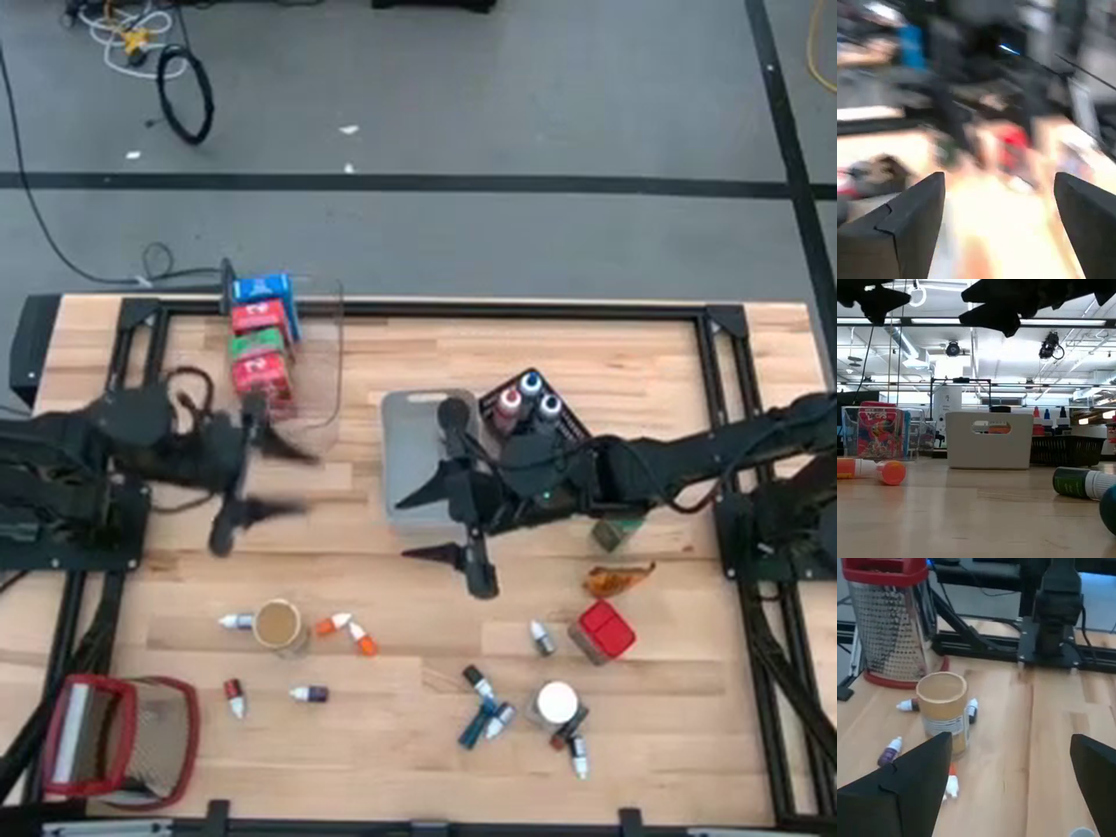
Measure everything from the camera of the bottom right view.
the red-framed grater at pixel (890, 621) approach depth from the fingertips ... 0.322 metres
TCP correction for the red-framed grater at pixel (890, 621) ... 0.175 metres left; 0.031 metres up
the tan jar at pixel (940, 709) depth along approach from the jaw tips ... 0.163 metres
